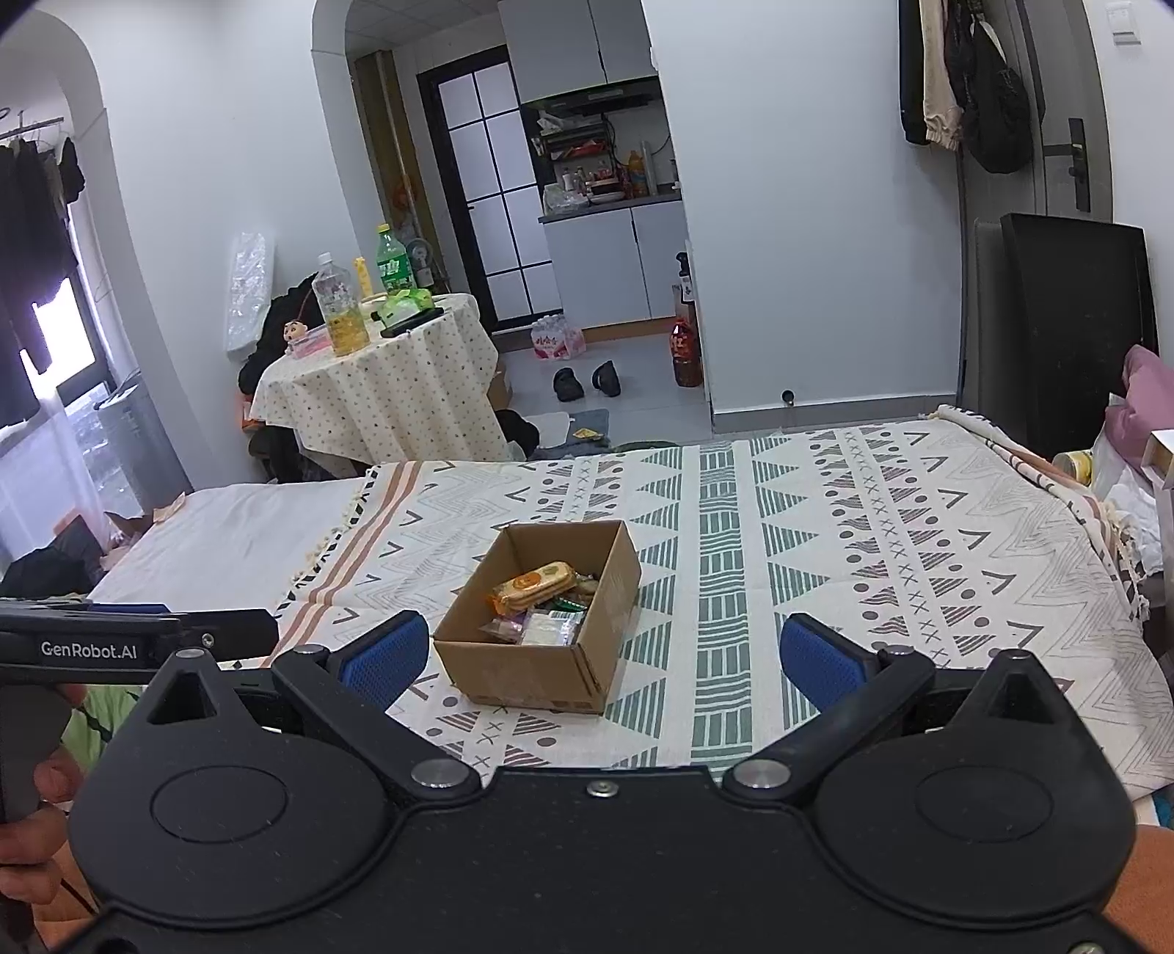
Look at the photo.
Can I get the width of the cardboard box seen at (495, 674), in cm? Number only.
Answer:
18.2
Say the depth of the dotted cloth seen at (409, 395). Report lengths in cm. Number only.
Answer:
112.1
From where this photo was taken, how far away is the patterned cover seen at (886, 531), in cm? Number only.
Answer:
62.5
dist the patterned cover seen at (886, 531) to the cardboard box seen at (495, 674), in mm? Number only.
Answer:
495
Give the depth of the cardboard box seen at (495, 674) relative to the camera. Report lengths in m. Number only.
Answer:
0.484
